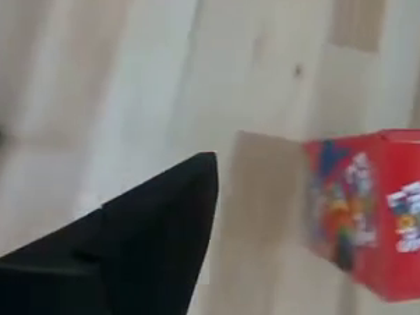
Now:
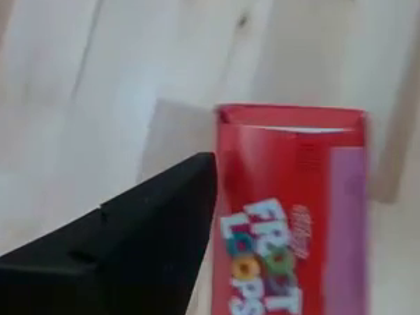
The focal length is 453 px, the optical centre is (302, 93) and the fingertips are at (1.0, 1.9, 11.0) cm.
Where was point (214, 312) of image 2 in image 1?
[381, 252]
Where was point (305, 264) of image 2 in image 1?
out of view
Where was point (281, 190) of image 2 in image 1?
[419, 180]
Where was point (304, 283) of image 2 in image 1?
out of view
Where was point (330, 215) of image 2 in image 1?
out of view
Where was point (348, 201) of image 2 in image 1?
out of view
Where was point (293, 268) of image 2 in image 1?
out of view
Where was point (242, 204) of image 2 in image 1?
[399, 186]
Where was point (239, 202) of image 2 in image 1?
[397, 185]
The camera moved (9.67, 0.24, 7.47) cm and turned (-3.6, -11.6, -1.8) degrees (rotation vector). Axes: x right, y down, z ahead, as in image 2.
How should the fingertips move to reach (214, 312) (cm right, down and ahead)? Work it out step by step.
Match in image 1: (381, 252)
Lens distortion: small
Without the rotation = (381, 252) rotated by (3.6, 11.6, 1.8) degrees = (473, 233)
Shift in x = 473 - 214 = 259 px
Pixels from centre = 473 - 302 = 171 px
Depth = (focal length * move right - pixels from centre * move ahead) / shift = (453 * 9.67 - 171 * 7.47) / 259 = (4380.51 - 1277.37) / 259 = 3103.14 / 259 = 12.0 cm
Right of the camera = (x - centre x) * depth / focal length = (214 - 302) * 12.0 / 453 = -2.3 cm
Down from the camera = (y - centre y) * depth / focal length = (312 - 93) * 12.0 / 453 = 5.8 cm
Offset = (right, down, depth) - fingertips = (-2.3, 5.8, 12.0) - (1.0, 1.9, 11.0) = (-3.3, 3.9, 1.0) cm
Between the fingers? no
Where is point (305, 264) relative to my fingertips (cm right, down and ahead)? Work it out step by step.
Match in image 1: out of view, so can't triangulate
Estimated depth ~ 11.4 cm
Right of the camera = (x - centre x) * depth / focal length = (305 - 302) * 11.4 / 453 = 0.1 cm
Down from the camera = (y - centre y) * depth / focal length = (264 - 93) * 11.4 / 453 = 4.3 cm
Offset = (right, down, depth) - fingertips = (0.1, 4.3, 11.4) - (1.0, 1.9, 11.0) = (-0.9, 2.4, 0.4) cm
Between the fingers? no
